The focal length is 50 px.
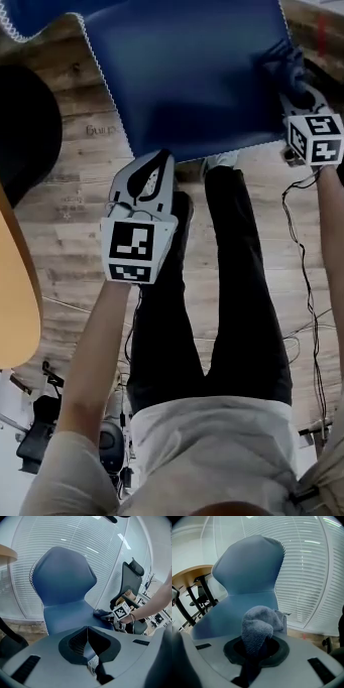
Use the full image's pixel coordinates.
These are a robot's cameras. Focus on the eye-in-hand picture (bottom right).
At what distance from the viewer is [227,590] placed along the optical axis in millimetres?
356

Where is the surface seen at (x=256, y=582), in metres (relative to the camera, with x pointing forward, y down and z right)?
(0.269, -0.108, -0.007)

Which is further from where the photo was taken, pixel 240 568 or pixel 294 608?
pixel 294 608

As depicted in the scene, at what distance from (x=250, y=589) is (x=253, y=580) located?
58 mm

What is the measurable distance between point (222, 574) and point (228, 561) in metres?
0.091

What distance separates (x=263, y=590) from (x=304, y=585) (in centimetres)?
28.4

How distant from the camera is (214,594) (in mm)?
1245

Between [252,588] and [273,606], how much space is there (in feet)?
0.576

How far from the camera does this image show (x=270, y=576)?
0.783 feet

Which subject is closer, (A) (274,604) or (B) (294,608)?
(A) (274,604)

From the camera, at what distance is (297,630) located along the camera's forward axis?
41.7 centimetres

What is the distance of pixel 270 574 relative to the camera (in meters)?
0.232

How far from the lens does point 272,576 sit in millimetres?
235

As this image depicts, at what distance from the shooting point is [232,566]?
0.827 ft

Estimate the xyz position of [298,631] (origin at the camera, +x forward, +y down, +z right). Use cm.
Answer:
(39.7, 31.1, 43.0)

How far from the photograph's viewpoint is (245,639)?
6.8 centimetres
